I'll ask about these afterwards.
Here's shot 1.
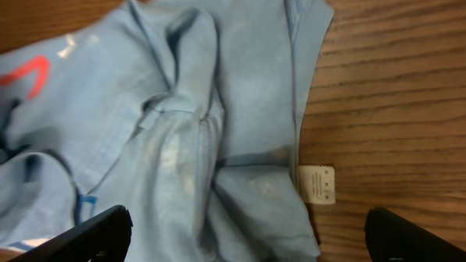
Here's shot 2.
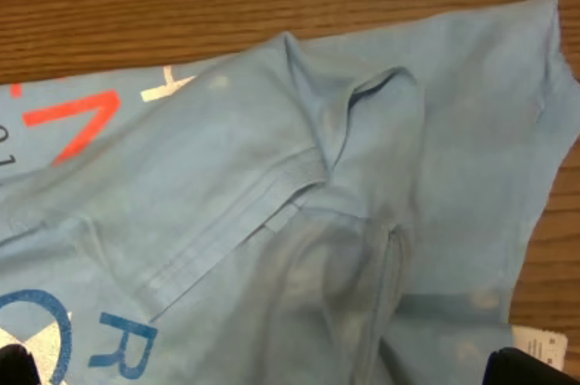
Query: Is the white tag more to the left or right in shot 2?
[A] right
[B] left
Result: A
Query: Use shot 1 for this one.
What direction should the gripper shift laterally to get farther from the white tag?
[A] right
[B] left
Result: B
